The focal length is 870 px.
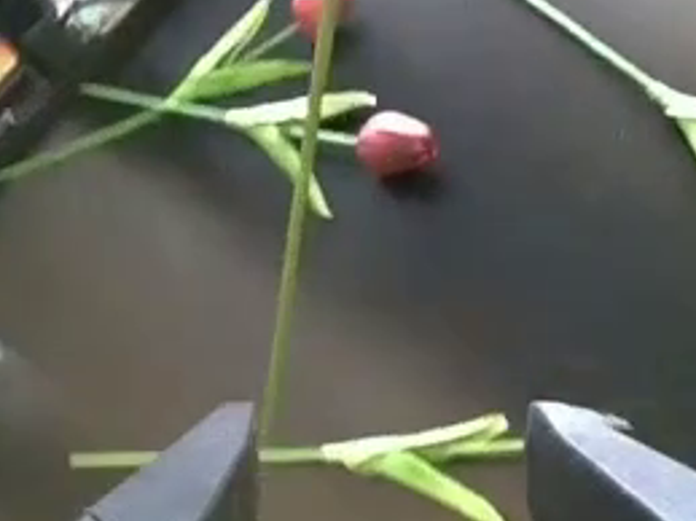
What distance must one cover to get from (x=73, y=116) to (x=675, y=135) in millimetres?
468

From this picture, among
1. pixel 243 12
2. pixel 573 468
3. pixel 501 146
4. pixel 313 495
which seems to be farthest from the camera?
pixel 243 12

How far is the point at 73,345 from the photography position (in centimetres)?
58.8

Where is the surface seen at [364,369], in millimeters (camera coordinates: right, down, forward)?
(9, 60, 480)

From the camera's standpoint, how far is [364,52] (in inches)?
23.61

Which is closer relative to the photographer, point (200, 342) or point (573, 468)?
point (573, 468)

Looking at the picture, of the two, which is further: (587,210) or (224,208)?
(224,208)

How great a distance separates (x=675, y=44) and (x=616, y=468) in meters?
0.461

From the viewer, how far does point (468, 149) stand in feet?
1.714

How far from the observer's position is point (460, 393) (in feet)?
1.470

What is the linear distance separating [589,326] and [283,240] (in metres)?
0.202

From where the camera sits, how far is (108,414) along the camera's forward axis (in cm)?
54.3

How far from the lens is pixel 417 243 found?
50.6 cm

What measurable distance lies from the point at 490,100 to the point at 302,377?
0.660 feet

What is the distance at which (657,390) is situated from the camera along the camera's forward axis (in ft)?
1.336

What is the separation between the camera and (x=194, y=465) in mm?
82

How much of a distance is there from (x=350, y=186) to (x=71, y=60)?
11.90 inches

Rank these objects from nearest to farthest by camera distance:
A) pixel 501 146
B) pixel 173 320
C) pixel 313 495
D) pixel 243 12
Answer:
pixel 313 495 → pixel 501 146 → pixel 173 320 → pixel 243 12

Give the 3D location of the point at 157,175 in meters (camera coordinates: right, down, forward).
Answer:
(-0.138, -0.061, 0.632)

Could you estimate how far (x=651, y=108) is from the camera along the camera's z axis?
482 mm

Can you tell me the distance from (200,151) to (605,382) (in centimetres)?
33.6

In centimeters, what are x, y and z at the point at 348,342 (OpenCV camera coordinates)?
(0.0, 4.6, 49.3)

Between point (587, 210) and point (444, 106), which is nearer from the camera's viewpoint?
point (587, 210)
